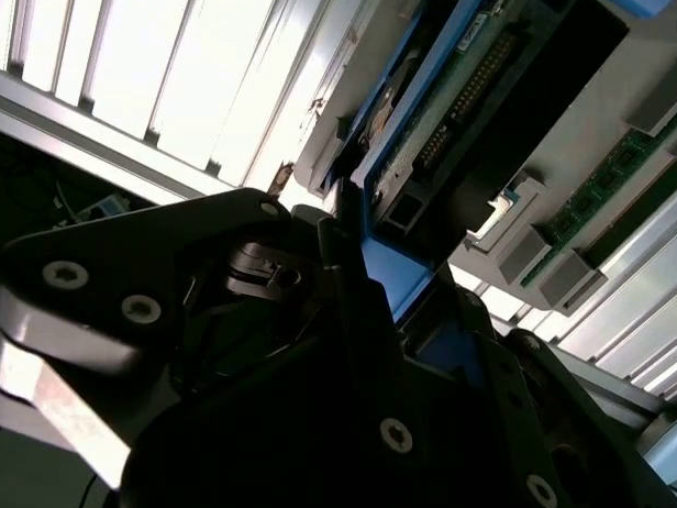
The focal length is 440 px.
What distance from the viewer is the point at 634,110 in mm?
235

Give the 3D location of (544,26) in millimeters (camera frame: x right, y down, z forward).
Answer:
(47, -52, 99)

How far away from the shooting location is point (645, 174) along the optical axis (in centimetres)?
25.2

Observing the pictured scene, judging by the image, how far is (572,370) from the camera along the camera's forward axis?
34.6 centimetres

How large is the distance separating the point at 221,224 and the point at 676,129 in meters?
0.236

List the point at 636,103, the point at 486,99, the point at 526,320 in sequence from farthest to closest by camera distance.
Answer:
the point at 526,320 → the point at 636,103 → the point at 486,99

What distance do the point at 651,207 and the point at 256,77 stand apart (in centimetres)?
24.1

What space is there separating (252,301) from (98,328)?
0.045 m

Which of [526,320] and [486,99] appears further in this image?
[526,320]

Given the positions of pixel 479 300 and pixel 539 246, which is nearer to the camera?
pixel 479 300

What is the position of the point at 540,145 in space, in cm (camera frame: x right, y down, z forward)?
(11.6, -6.2, 24.7)

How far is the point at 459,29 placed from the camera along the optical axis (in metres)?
0.123

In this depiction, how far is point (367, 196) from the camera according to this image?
0.146m

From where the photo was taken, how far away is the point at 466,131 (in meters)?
0.113

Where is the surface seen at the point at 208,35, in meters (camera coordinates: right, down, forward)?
(-0.070, -0.117, 0.231)

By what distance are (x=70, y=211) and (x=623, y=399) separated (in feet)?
4.211

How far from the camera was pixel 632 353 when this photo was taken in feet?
1.100

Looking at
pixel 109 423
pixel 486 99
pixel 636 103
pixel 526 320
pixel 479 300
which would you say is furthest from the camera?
pixel 526 320

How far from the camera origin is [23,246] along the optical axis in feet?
0.228

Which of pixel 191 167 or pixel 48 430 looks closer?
pixel 48 430

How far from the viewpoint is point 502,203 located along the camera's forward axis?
0.824 ft

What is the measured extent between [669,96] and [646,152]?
0.029 meters

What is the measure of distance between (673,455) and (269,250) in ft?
1.328
